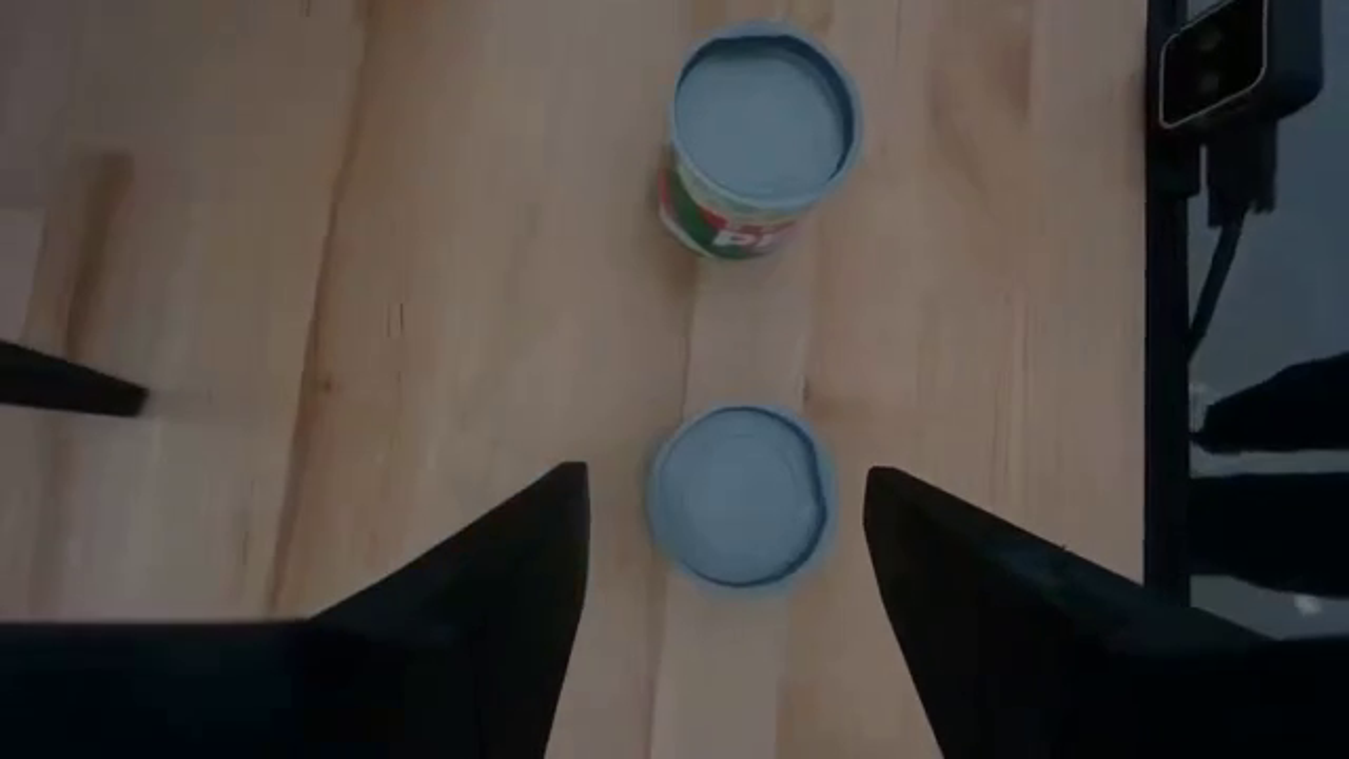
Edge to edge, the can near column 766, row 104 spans 79 mm.
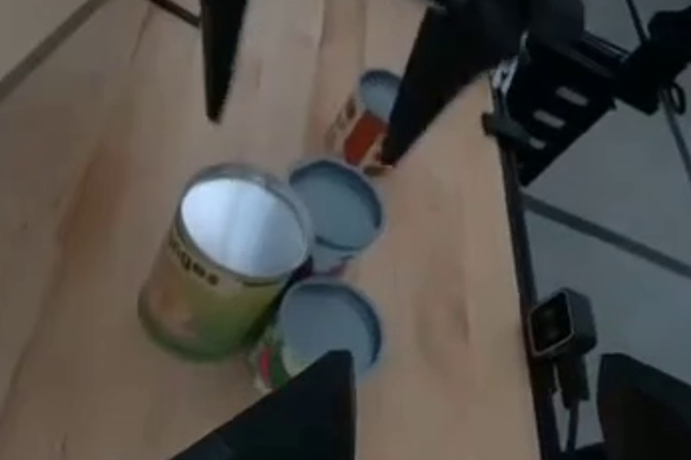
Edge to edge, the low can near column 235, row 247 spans 58 mm.
